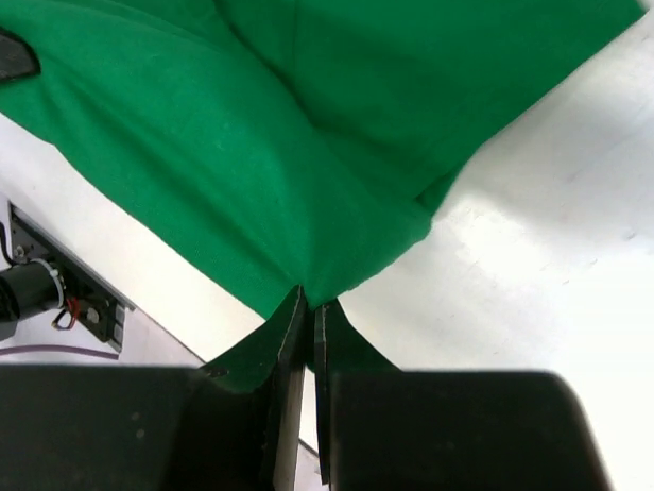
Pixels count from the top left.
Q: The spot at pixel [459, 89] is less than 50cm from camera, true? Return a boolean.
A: true
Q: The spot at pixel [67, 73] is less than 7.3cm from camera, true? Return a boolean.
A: false
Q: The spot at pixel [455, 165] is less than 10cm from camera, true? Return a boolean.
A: false
